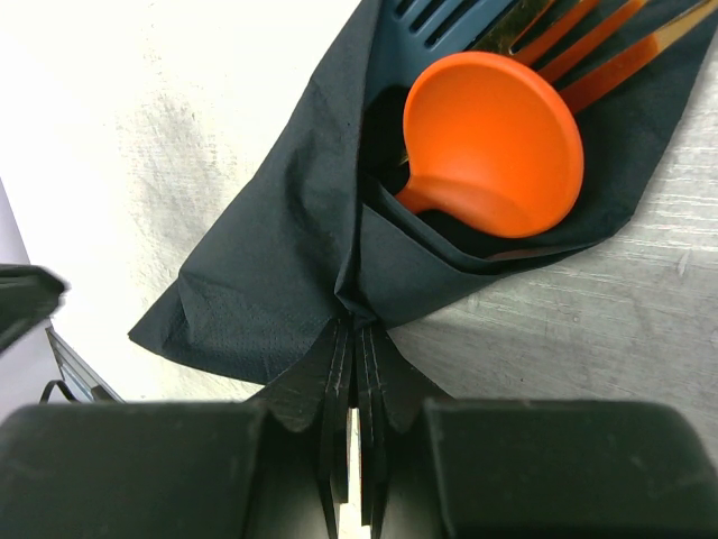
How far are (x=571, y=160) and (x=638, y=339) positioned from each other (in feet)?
0.150

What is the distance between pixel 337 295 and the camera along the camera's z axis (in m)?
0.131

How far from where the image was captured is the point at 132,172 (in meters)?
0.253

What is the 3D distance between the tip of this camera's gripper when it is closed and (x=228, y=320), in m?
0.050

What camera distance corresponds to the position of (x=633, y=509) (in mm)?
27

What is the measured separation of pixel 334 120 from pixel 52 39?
274 mm

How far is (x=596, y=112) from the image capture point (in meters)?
0.083

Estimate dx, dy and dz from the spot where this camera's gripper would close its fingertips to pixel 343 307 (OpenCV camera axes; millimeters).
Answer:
(-1, -6, -11)

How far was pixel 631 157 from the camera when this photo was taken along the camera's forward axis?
0.082 meters

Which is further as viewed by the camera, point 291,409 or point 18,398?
point 18,398

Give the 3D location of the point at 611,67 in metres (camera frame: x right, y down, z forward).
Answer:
(0.044, -0.035, 0.076)

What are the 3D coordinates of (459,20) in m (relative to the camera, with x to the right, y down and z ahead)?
(0.020, -0.048, 0.085)

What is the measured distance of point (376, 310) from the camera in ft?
0.431

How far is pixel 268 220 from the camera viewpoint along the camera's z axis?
0.436 ft

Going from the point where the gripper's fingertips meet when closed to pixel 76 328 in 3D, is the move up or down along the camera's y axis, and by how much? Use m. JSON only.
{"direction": "down", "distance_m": 0.051}

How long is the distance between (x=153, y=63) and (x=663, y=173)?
20.5cm

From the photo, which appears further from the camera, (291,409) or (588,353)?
(588,353)

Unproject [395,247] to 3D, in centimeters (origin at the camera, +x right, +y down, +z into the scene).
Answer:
(1.0, -0.5, 11.2)

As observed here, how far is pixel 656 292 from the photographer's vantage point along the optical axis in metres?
0.089

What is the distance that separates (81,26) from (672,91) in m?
0.283

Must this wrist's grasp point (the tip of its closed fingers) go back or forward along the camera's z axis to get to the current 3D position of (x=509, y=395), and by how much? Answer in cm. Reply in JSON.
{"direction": "back", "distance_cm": 2.8}

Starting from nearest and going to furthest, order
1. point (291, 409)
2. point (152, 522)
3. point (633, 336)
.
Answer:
1. point (152, 522)
2. point (291, 409)
3. point (633, 336)

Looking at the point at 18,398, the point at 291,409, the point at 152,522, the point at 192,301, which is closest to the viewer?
the point at 152,522

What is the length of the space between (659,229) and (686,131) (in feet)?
0.060

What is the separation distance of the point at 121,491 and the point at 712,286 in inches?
3.90

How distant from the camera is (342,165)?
112mm

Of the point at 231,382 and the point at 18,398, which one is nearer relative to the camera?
the point at 231,382
